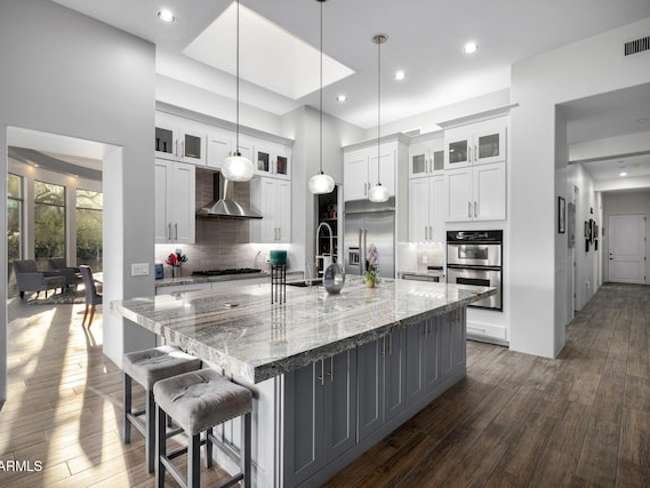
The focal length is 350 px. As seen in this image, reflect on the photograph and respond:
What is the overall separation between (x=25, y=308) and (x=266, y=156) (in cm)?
593

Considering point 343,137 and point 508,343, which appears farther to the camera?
point 343,137

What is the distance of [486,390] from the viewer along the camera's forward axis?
3.13 meters

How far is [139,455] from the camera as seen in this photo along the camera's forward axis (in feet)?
7.13

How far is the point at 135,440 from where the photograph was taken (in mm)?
2327

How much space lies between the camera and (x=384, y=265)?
5562 mm

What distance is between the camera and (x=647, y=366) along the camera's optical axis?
3.73m

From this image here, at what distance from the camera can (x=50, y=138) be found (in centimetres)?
323

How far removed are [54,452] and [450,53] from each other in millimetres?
4998

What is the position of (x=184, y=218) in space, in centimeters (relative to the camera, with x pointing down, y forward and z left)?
(-32, 444, 179)

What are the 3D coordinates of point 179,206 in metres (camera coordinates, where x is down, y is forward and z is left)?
(-0.47, 4.38, 1.82)

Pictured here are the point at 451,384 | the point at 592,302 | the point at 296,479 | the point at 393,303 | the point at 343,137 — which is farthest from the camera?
the point at 592,302

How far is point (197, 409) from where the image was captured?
1529 mm

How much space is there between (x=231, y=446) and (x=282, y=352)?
103 cm

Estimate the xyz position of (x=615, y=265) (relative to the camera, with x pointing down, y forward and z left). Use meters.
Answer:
(0.68, 10.85, -9.09)

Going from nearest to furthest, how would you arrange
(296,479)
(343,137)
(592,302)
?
1. (296,479)
2. (343,137)
3. (592,302)

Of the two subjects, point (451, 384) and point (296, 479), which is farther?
point (451, 384)

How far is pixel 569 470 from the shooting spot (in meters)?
2.05

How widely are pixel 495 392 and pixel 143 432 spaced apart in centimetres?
280

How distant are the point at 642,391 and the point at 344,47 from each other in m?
4.44

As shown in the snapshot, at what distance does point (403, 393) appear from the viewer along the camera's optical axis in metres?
2.56

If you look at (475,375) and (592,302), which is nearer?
(475,375)

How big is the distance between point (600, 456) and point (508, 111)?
3.62 meters
